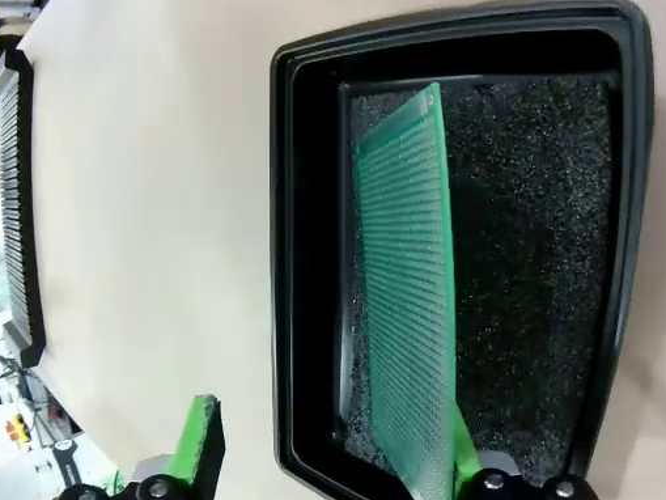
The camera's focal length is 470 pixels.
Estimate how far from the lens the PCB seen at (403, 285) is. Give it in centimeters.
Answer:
15 cm
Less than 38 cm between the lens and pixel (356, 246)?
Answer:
yes
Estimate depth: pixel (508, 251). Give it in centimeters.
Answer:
14 cm
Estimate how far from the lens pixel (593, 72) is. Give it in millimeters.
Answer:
118 mm
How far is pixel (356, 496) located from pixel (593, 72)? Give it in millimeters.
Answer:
182 mm
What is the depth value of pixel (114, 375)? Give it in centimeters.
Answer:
42 cm
